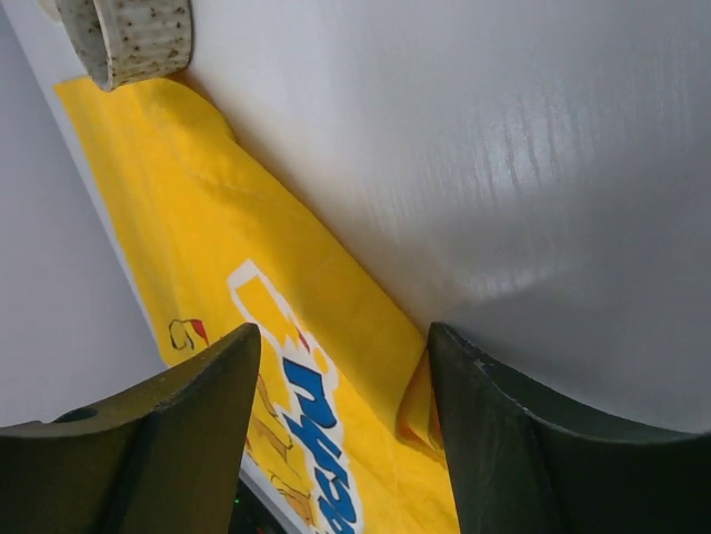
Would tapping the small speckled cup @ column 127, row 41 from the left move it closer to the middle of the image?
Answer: Yes
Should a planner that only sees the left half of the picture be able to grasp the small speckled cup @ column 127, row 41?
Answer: Yes
